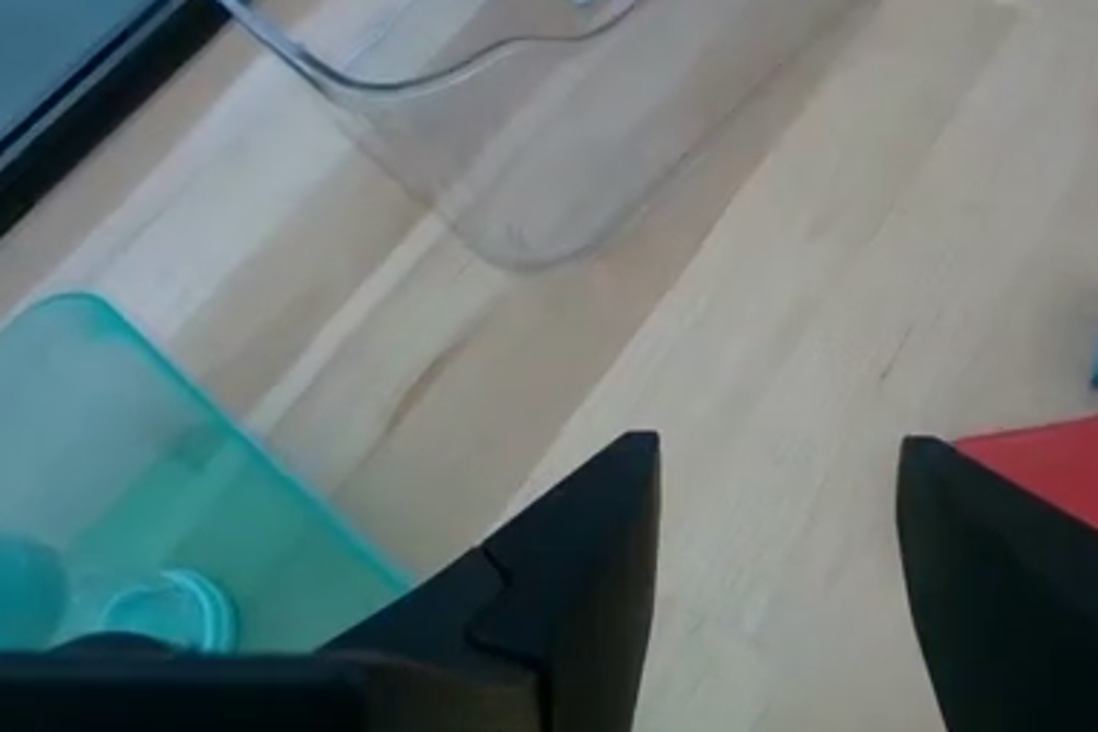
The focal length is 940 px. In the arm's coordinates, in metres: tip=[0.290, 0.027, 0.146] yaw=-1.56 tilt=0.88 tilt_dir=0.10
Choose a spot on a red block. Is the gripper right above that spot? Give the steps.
Red block: at (1093, 462)
Where the gripper would land: (790, 681)
Gap right in the image ≈ 0.082 m
Gap up in the image ≈ 0.049 m
Image right, in the arm's axes = (cos(yaw), sin(yaw)) = (cos(-1.56), sin(-1.56)) = (0.011, -1.000)
Image up, in the arm's axes = (-sin(yaw), cos(yaw)) = (1.000, 0.011)
Move = gap right * image right + gap up * image up = 0.082 * (0.011, -1.000) + 0.049 * (1.000, 0.011) = (0.050, -0.081) m
Target = tip + move = (0.290, 0.027) + (0.050, -0.081) = (0.340, -0.054) m
Length of the move = sqrt(0.050^2 + (-0.081)^2) = 0.095 m
Lined up (within 0.02 m)? 0.095 >= 0.02, so no
